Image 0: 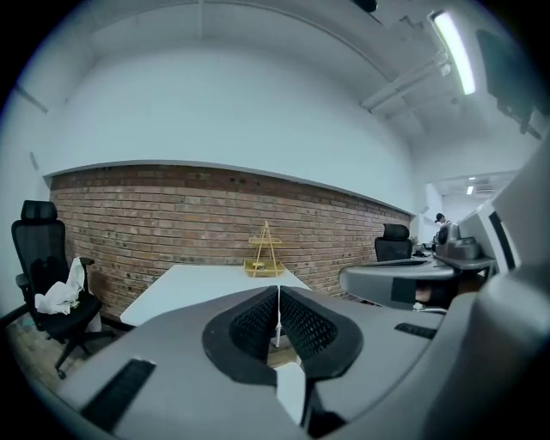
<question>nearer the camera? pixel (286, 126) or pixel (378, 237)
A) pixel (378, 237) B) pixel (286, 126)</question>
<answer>B) pixel (286, 126)</answer>
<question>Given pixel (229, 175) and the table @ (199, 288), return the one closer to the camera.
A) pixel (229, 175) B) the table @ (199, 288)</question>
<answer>B) the table @ (199, 288)</answer>
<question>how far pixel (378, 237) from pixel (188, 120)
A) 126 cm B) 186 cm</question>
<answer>B) 186 cm</answer>
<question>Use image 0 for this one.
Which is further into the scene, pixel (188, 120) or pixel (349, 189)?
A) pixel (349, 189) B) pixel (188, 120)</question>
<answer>A) pixel (349, 189)</answer>
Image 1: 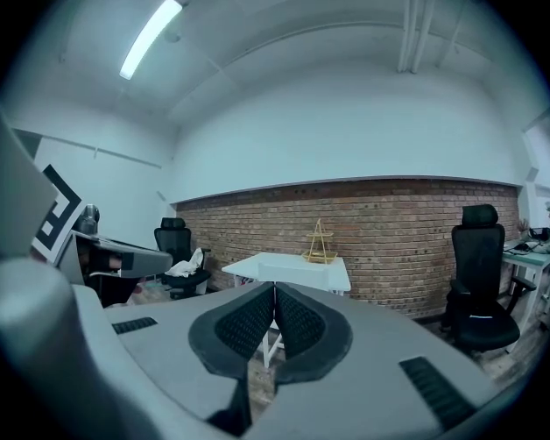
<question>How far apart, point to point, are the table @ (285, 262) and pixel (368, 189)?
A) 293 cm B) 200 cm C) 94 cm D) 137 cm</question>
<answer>C) 94 cm</answer>
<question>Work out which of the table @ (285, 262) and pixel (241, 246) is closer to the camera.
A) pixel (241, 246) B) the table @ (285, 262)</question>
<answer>B) the table @ (285, 262)</answer>
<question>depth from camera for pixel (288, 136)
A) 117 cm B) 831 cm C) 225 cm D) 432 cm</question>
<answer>A) 117 cm</answer>
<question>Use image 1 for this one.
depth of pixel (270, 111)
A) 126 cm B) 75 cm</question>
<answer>A) 126 cm</answer>
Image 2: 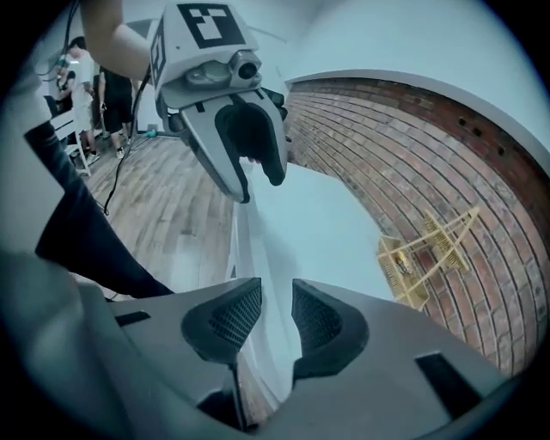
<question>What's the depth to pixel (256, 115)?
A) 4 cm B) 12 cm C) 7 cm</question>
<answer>B) 12 cm</answer>
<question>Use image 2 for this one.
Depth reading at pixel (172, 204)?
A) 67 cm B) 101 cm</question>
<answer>B) 101 cm</answer>
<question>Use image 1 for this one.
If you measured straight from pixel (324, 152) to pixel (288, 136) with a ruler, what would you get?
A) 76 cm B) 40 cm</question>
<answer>B) 40 cm</answer>
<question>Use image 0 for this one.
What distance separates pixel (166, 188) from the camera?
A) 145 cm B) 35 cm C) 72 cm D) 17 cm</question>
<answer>C) 72 cm</answer>
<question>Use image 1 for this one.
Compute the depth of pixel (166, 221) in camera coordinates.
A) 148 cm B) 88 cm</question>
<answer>A) 148 cm</answer>
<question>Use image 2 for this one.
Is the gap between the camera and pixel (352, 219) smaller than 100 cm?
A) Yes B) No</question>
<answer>A) Yes</answer>
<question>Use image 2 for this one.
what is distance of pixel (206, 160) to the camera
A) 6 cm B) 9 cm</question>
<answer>B) 9 cm</answer>
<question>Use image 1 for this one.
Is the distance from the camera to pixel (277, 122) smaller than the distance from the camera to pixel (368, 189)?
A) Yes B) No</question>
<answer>B) No</answer>
